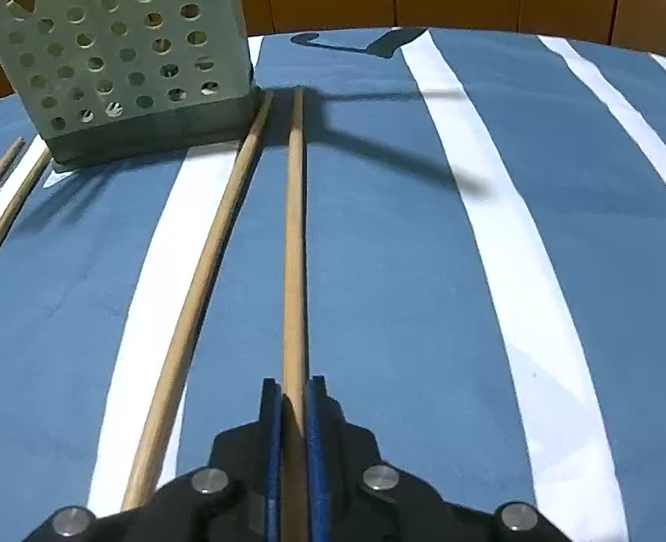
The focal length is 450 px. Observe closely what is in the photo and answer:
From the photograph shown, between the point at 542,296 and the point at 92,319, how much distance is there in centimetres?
17.3

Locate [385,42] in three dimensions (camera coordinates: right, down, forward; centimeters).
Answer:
(4.3, -17.6, 31.4)

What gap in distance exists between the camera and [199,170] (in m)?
0.22

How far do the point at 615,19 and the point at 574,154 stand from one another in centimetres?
156.5

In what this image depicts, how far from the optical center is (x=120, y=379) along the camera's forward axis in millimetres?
141

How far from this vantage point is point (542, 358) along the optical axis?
0.14 meters

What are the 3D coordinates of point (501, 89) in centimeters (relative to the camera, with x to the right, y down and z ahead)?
(11.1, -11.7, 26.1)

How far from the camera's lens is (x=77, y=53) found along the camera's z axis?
18.0 centimetres

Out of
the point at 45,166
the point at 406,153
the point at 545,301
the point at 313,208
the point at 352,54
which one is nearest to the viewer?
the point at 545,301

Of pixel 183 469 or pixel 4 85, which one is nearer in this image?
pixel 183 469

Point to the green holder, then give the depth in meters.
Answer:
(120, 47), 0.183 meters

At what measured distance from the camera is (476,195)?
7.57 inches

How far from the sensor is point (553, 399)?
128mm

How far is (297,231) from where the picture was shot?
6.97 inches

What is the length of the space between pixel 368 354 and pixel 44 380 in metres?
0.12

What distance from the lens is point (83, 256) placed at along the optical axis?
0.18 metres

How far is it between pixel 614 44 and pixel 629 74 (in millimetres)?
1423

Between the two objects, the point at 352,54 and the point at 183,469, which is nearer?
the point at 183,469
